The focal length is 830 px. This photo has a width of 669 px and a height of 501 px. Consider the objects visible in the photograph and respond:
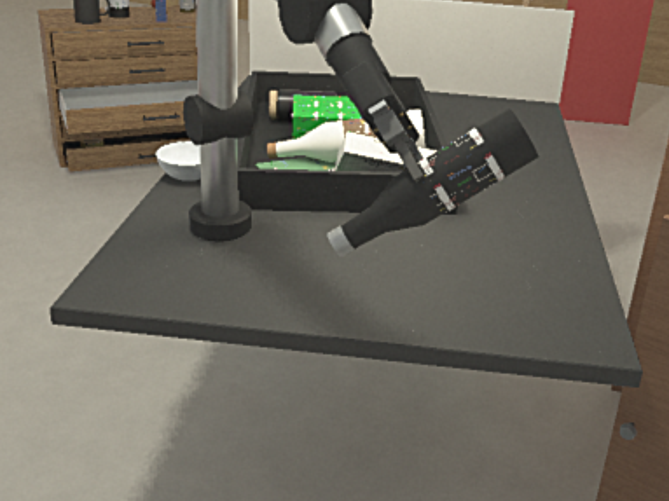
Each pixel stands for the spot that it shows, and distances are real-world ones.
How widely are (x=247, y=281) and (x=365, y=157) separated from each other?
0.360 meters

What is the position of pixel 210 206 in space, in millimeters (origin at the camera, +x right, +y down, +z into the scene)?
(-200, -71, 1351)

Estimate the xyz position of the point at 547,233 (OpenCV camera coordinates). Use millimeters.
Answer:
(374, -31, 1431)

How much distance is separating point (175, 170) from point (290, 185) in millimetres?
230

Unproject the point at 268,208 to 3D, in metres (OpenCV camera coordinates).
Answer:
(-0.116, -0.074, 1.464)

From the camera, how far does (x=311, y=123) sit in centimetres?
172.1

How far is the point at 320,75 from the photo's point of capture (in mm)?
1950

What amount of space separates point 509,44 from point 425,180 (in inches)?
54.61

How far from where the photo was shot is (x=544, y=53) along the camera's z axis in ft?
6.853

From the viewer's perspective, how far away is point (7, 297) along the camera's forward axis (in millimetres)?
2351

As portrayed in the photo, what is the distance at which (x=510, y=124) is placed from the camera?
32.15 inches

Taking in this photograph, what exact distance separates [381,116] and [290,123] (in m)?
1.027

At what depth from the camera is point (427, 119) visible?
1.761m

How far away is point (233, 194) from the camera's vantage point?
135.1cm

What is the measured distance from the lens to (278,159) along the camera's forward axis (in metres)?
1.666

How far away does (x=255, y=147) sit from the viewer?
1719 millimetres
